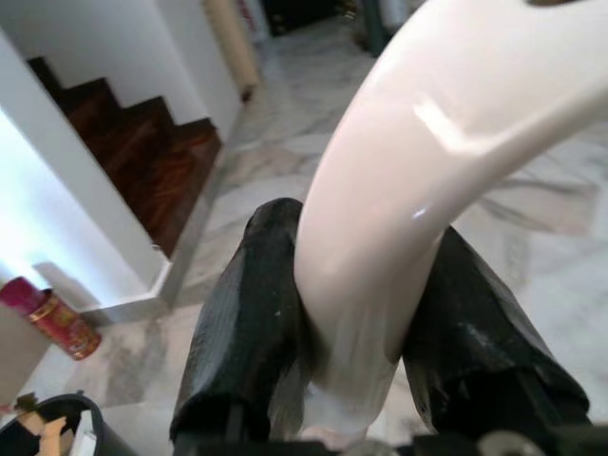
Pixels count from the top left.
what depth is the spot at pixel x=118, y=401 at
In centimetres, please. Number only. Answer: 102.7
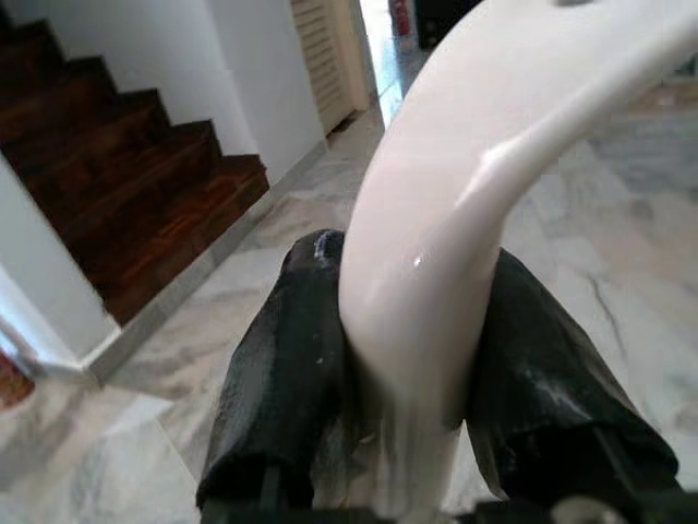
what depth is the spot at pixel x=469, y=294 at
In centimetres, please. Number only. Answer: 5.7
